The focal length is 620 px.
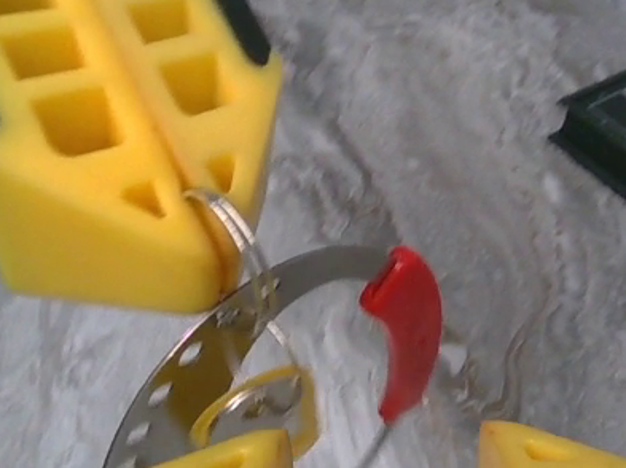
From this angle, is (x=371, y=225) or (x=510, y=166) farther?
(x=510, y=166)

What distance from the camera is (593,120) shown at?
47.4 cm

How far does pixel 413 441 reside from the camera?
0.36m

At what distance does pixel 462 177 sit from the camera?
0.50 meters

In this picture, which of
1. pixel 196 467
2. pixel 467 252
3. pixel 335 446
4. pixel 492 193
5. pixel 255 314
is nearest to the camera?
pixel 196 467

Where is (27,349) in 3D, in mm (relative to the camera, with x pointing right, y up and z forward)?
(-179, -73, 415)

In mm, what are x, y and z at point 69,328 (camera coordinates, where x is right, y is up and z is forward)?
(-157, -61, 422)

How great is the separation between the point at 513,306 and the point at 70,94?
0.37m

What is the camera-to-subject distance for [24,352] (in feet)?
1.35

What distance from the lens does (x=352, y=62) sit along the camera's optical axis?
60.7 cm

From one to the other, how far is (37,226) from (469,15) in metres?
0.65

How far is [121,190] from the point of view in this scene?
0.294 feet

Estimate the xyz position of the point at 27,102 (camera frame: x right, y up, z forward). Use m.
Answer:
(-0.039, 0.018, 0.089)

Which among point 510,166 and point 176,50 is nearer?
point 176,50

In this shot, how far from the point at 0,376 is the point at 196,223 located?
36.8 centimetres

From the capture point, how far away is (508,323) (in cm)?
40.4

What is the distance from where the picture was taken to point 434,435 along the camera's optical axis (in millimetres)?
360

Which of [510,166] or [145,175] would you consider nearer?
[145,175]

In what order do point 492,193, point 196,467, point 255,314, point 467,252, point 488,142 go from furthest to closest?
point 488,142, point 492,193, point 467,252, point 255,314, point 196,467

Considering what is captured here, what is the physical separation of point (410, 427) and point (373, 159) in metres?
0.23

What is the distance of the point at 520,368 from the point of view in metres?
0.38

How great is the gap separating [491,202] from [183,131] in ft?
1.36
